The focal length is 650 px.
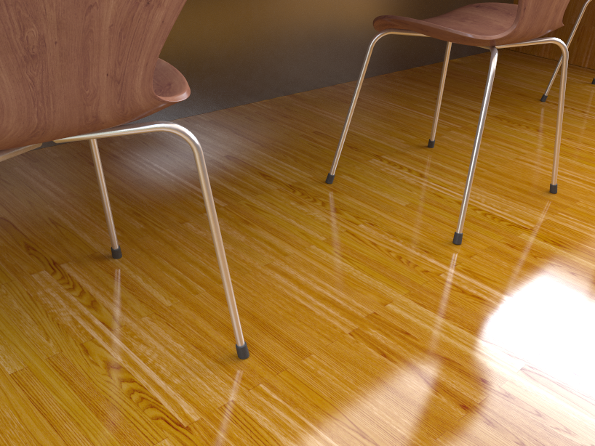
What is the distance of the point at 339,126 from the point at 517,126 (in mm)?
566

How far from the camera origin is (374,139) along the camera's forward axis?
1.82 metres

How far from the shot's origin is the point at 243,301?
1082 millimetres

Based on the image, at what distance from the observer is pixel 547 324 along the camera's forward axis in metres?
1.08

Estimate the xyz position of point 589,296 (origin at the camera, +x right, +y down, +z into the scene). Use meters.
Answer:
(0.53, 0.13, 1.17)

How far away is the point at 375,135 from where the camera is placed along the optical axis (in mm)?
1848

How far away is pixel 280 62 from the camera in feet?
6.74

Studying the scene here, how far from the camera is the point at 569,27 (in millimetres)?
2762

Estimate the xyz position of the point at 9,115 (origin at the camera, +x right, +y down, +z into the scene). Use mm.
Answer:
(-274, -102, 612)

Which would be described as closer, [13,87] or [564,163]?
[13,87]

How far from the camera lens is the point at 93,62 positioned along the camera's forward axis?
64 cm

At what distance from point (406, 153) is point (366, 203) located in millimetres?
348

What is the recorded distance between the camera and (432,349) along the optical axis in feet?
3.29

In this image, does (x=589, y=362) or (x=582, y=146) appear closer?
(x=589, y=362)

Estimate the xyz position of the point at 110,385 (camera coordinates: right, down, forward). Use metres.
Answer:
(-0.26, 0.22, 0.88)

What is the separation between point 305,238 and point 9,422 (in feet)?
2.13

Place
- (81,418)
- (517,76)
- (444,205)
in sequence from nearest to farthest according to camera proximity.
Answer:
1. (81,418)
2. (444,205)
3. (517,76)

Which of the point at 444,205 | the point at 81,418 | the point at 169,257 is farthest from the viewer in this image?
the point at 444,205

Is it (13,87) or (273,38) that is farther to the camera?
(273,38)

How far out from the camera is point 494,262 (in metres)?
1.25

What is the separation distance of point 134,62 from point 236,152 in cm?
99

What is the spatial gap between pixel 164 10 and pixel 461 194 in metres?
1.01

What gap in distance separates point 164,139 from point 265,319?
827mm
